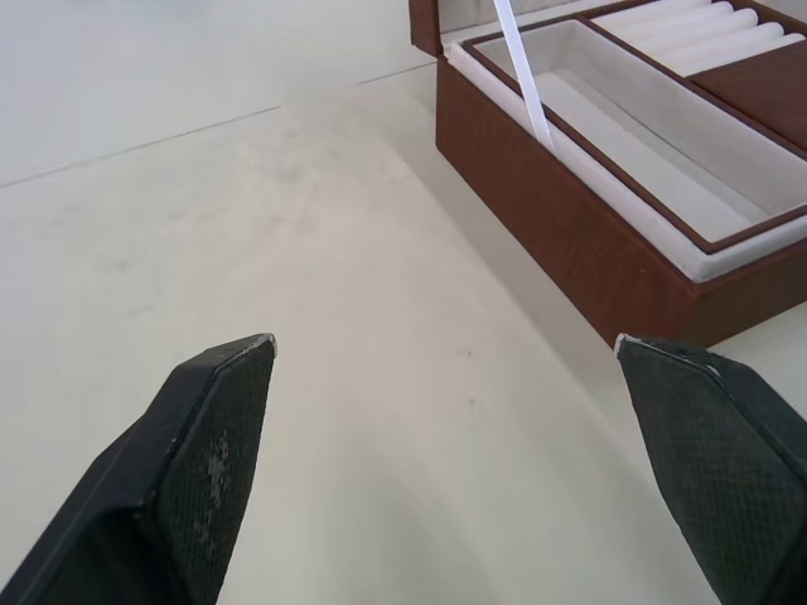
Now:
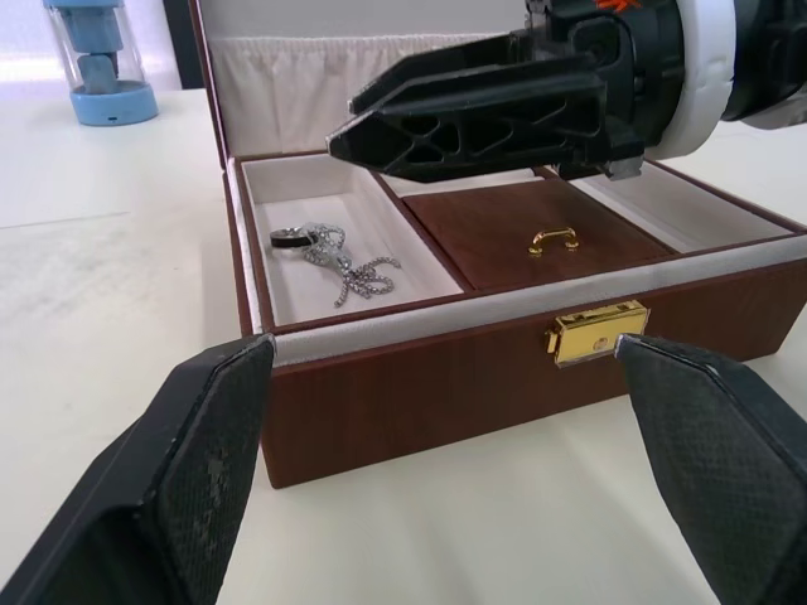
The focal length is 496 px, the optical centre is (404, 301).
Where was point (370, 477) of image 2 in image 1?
hidden
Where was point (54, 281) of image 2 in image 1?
[261, 202]
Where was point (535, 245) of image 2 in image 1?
out of view
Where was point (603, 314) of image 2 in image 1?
out of view
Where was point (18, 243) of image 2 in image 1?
[183, 163]
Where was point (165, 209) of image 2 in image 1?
[309, 104]
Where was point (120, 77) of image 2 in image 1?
out of view
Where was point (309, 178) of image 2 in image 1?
[529, 58]
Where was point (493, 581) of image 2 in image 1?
out of view
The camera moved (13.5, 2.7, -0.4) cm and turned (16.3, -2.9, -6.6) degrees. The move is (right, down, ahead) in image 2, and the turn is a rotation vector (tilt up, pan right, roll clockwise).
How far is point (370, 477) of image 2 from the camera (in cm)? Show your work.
Match in image 1: hidden, so can't triangulate
Depth by eye ≈ 16.8 cm
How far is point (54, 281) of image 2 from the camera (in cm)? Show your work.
Match in image 1: (261, 202)
Lens distortion: small
Without the rotation = (261, 202) rotated by (-16.3, 2.9, 6.6) degrees = (294, 331)
Disparity in x = 294 − 54 = 240 px
Pixels from centre = 294 − 404 = -110 px
Depth = (focal length × move right − pixels from centre × move ahead) / disparity = (496 × 13.5 − (-110) × (-0.4)) / 240 = (6696 − 44) / 240 = 6652 / 240 = 27.7 cm
